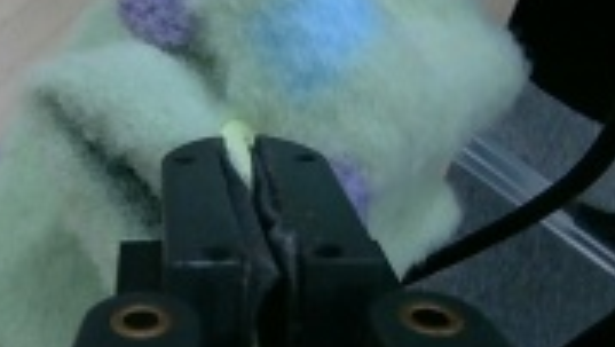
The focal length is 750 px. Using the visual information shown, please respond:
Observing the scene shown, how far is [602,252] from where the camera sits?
1.611m

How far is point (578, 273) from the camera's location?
1542 mm

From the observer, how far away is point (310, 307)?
0.073 m

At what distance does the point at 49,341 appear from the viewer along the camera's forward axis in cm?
14.1

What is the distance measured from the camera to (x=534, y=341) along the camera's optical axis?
138.3 cm

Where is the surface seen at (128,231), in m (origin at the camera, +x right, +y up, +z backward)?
(-0.028, -0.009, -0.116)

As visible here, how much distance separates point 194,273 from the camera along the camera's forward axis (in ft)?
0.235

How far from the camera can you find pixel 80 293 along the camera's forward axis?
0.144m

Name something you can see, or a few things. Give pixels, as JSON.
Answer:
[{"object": "green cloth", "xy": [345, 80]}]

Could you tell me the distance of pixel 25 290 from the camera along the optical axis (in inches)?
5.58
